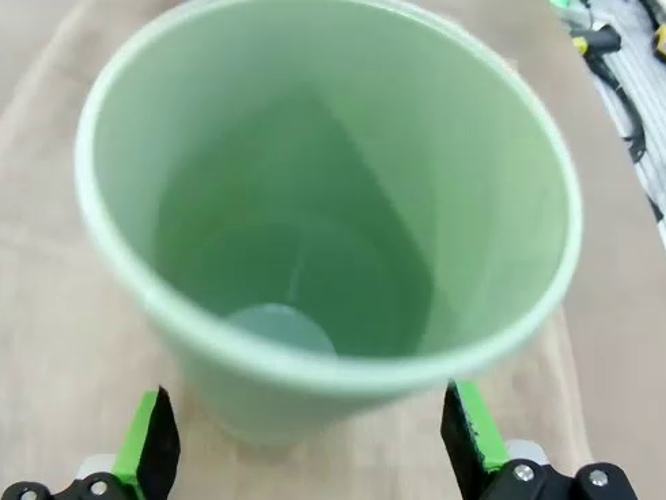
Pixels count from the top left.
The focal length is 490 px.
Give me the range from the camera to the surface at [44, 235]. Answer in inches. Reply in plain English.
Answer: Roughly 9.0 in from the viewpoint.
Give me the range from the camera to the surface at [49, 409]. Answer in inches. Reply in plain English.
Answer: Roughly 7.4 in from the viewpoint.
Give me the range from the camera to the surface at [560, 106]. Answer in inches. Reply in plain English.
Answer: Roughly 14.7 in from the viewpoint.
